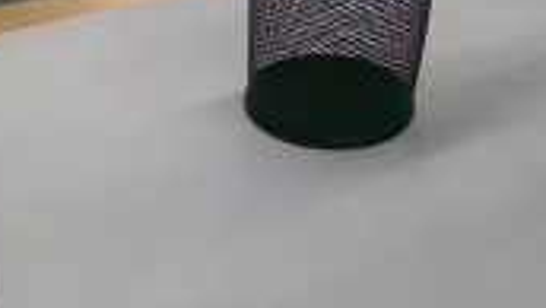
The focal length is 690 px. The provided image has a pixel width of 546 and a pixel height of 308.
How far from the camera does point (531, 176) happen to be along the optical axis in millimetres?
300

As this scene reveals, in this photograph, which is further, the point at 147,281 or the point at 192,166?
the point at 192,166

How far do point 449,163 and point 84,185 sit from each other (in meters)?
0.157

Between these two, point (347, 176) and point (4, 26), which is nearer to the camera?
point (347, 176)

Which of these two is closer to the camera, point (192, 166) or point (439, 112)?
point (192, 166)

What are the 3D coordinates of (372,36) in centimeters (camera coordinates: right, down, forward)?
(4.0, -4.8, 28.6)

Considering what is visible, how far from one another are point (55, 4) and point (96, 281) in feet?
1.025

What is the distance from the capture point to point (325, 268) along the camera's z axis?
25.0 cm

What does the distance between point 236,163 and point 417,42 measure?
9.5 cm

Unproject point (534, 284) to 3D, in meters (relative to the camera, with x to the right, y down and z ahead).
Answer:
(0.090, 0.045, 0.247)

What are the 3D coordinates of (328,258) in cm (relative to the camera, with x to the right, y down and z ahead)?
(2.0, 3.8, 25.4)

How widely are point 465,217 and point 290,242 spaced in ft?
0.231

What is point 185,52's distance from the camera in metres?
0.391

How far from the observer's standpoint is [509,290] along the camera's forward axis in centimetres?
24.4

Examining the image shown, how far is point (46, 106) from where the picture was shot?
34.0cm

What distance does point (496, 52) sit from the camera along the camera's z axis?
39.7 cm

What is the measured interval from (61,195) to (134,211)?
3.3cm

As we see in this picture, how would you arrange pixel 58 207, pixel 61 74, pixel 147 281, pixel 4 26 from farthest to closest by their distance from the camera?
pixel 4 26 > pixel 61 74 > pixel 58 207 > pixel 147 281

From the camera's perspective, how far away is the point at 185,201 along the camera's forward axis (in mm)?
280

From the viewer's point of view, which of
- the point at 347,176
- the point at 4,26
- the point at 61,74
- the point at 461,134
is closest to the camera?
the point at 347,176

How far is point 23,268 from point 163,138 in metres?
0.096

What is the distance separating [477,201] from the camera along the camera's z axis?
0.285 m

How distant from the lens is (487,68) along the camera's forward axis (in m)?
0.382
